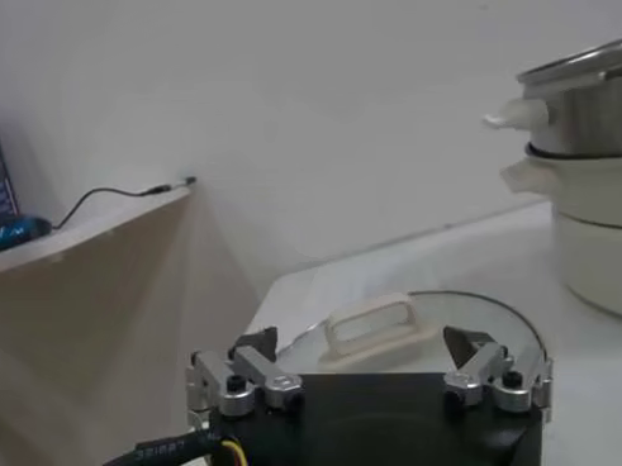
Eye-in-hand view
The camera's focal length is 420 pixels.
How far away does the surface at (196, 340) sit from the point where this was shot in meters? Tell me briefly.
Looks like 0.845 metres.
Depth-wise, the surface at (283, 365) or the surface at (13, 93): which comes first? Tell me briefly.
the surface at (283, 365)
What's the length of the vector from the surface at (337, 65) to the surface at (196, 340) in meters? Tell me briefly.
About 0.581 metres, straight-line.
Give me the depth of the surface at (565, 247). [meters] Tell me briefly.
Maybe 0.373 metres.
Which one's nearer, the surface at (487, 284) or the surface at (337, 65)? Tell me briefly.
The surface at (487, 284), by the look of it.
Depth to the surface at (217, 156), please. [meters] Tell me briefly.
Close to 0.738 metres.
